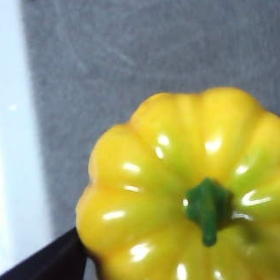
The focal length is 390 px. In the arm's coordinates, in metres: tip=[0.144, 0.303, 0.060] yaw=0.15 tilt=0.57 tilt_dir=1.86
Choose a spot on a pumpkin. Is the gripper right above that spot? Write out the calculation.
Pumpkin: at (202, 212)
Where the gripper would land: (201, 237)
Gap right in the image ~ 0.002 m
Gap up in the image ~ 0.007 m
Image right, in the arm's axes = (cos(yaw), sin(yaw)) = (cos(0.15), sin(0.15)) = (0.989, 0.149)
Image up, in the arm's axes = (-sin(yaw), cos(yaw)) = (-0.149, 0.989)
Move = gap right * image right + gap up * image up = 0.002 * (0.989, 0.149) + 0.007 * (-0.149, 0.989) = (0.001, 0.007) m
New position = tip + move = (0.144, 0.303) + (0.001, 0.007) = (0.145, 0.310) m
Length of the move = sqrt(0.001**2 + 0.007**2) = 0.007 m
Lined up (within 0.02 m)? 0.007 < 0.02, so yes
